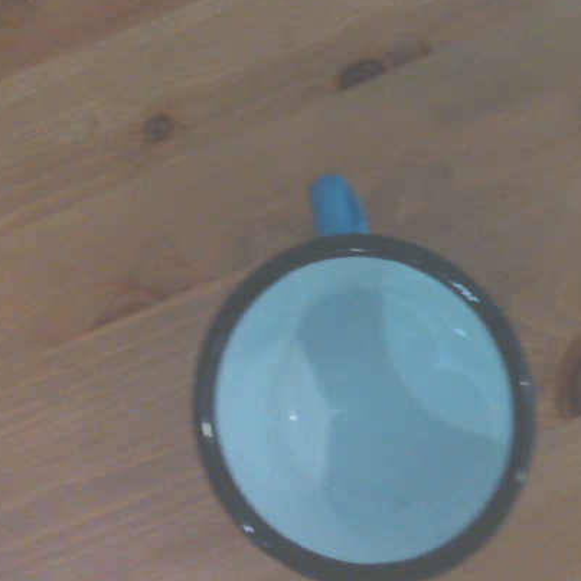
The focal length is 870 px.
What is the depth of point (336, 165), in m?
0.320
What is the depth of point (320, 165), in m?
0.320
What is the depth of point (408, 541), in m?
0.233
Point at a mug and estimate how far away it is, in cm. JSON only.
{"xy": [361, 407], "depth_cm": 30.6}
